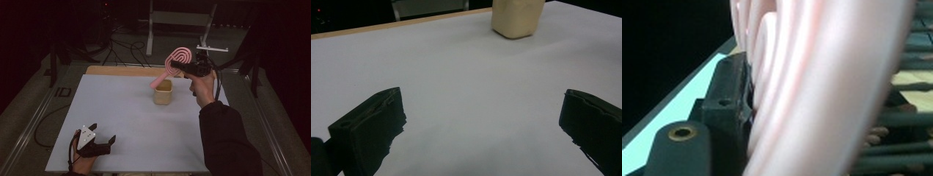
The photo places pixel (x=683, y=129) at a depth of 7.4 cm.
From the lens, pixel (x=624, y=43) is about 110.7 cm away.
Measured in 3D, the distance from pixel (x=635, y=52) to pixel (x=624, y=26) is 9.9 cm.
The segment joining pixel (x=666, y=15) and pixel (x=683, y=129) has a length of 122.5 cm.
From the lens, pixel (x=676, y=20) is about 123.3 cm away.
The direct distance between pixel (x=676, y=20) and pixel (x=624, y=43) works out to 21.6 cm.
